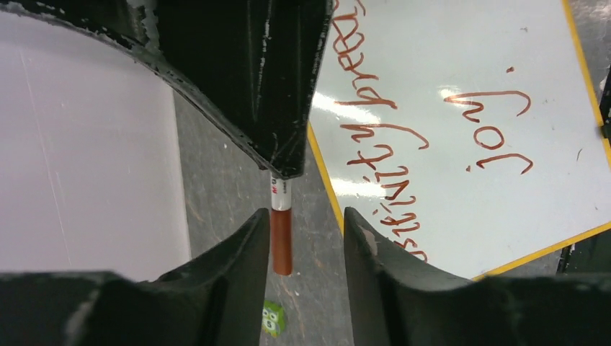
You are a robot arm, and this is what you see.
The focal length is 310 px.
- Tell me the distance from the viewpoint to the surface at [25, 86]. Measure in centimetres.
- 48.4 cm
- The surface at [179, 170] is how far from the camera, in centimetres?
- 71.8 cm
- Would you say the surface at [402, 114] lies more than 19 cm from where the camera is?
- yes
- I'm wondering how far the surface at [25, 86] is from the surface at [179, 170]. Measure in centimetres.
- 30.3 cm
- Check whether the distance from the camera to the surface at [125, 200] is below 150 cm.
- yes
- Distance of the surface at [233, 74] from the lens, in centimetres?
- 11.0 cm
